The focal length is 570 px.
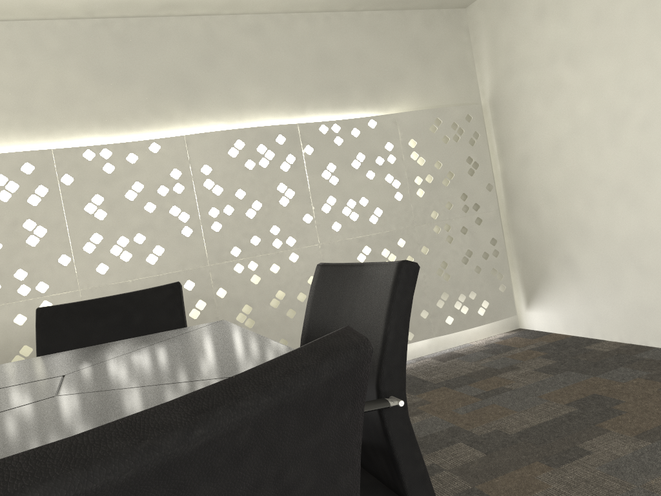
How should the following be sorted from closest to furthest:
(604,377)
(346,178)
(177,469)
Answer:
(177,469) → (604,377) → (346,178)

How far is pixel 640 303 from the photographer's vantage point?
2.76 m

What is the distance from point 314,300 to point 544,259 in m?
2.38

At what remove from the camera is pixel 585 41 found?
2.78 m

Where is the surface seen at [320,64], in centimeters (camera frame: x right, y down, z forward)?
(-6, -101, 317)

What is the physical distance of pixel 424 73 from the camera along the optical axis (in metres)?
3.42

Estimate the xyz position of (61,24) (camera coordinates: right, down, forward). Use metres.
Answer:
(-1.26, -1.05, 2.69)

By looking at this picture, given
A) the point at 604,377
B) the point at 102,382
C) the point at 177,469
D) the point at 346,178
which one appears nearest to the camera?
the point at 177,469

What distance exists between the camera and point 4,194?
2.58 m

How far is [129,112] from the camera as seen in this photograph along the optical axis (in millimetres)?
2789

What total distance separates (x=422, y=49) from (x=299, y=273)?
155 cm

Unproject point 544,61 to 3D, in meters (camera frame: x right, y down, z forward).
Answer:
(1.13, -0.99, 3.04)

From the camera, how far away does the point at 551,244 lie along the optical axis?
3.22 metres

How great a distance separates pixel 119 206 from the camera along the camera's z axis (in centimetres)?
269

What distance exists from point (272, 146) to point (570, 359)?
1818mm

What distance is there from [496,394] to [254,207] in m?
1.50

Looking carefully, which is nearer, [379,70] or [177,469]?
[177,469]

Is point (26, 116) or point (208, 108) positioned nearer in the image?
point (26, 116)

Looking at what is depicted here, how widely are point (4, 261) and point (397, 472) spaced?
7.31 ft

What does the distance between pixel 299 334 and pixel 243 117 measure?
1.17 meters

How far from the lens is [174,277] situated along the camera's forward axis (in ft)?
9.04

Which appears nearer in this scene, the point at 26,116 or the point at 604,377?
the point at 604,377

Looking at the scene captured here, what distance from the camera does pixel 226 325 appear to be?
129cm
